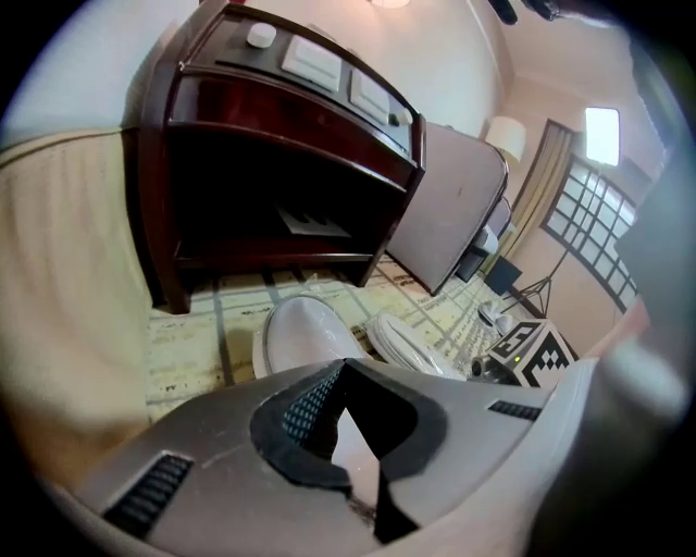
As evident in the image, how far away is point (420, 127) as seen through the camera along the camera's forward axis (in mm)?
298

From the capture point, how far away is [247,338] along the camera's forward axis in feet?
0.844

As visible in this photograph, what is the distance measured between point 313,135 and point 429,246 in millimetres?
624

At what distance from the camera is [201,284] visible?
0.972 feet

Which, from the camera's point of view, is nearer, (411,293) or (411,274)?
(411,293)

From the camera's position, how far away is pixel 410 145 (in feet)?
0.991

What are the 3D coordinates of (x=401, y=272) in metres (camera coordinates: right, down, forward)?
(0.266, -0.008, 0.740)

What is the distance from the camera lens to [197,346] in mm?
205

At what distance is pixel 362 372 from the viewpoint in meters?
0.084

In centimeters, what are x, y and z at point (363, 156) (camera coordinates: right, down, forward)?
(3.4, -20.6, 25.0)

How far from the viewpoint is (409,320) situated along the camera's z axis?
18.49 inches

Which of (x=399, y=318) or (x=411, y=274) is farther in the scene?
(x=411, y=274)

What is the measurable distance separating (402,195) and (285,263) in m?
0.310

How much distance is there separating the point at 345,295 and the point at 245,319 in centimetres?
26.1

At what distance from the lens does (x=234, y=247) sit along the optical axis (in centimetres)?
25.5

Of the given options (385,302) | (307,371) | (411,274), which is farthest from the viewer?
(411,274)

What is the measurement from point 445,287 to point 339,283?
644 millimetres
